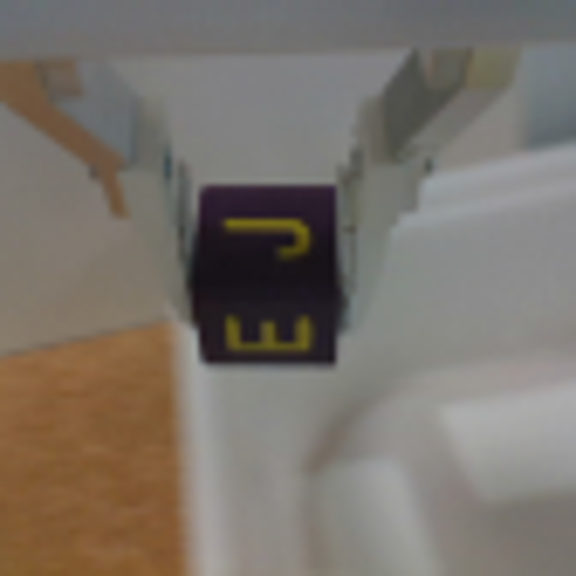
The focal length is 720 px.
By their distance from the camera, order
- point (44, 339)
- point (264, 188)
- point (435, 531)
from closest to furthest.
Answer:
point (264, 188) < point (435, 531) < point (44, 339)

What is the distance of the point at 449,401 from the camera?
0.350 meters

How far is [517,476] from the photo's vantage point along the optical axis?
0.320m

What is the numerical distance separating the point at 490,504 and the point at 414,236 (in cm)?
12.0

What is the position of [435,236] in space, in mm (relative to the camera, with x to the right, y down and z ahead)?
(62, -23, 317)

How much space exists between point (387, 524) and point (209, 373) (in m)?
0.107

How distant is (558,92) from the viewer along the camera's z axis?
463 mm

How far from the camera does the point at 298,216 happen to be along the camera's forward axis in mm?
183

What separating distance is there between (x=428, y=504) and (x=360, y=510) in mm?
30

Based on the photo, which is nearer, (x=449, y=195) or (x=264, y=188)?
(x=264, y=188)

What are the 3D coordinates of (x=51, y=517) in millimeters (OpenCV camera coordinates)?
(-108, 102, 324)

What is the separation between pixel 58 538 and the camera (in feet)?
1.039

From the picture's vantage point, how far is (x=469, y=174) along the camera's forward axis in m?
0.321

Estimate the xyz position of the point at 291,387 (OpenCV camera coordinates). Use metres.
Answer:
(-0.002, 0.044, 0.324)

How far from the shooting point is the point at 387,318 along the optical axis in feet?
1.100

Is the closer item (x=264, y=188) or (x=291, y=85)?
(x=264, y=188)

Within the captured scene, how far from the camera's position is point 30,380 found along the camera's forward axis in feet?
1.258

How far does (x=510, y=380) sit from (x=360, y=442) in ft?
0.264

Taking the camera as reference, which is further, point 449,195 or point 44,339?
point 44,339

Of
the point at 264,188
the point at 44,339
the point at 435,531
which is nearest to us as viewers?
the point at 264,188

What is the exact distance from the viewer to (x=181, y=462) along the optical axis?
0.337m

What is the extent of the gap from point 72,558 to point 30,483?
1.86 inches

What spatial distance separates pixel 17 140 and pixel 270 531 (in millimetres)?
204
